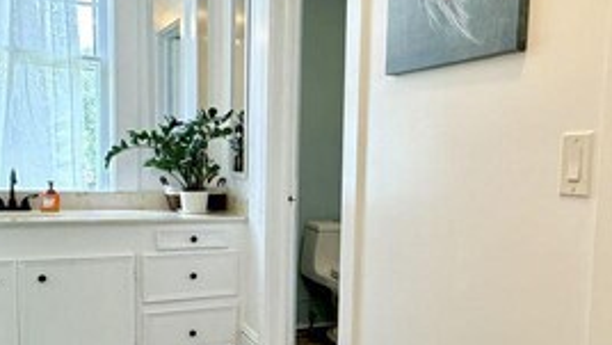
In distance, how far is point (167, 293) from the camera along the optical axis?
3.17 meters

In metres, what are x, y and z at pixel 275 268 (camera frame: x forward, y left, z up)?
(2.88, 0.12, -0.46)

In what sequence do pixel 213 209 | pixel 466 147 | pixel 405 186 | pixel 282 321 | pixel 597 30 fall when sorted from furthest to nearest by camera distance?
pixel 213 209, pixel 282 321, pixel 405 186, pixel 466 147, pixel 597 30

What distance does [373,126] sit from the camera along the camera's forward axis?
6.41 feet

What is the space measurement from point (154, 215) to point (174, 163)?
0.30m

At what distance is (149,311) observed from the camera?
3135 millimetres

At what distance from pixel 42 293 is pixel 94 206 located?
2.06 feet

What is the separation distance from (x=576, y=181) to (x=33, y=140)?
295 cm

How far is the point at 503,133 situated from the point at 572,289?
40 centimetres

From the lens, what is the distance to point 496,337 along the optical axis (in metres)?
1.33

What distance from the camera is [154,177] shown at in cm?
362

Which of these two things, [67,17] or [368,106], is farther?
[67,17]

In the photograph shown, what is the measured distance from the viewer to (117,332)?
309cm

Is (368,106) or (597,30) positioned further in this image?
(368,106)

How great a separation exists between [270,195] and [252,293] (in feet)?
1.88

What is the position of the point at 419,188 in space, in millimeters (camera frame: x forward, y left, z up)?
(1683, -329, -47)

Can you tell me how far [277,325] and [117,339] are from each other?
2.57 feet

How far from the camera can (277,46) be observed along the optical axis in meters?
2.84

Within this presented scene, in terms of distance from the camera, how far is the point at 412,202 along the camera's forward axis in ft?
5.64

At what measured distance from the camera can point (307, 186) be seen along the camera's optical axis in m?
3.85

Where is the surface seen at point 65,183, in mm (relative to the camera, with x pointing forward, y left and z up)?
(3475, 1204, -81)

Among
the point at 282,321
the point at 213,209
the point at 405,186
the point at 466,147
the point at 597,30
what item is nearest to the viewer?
the point at 597,30
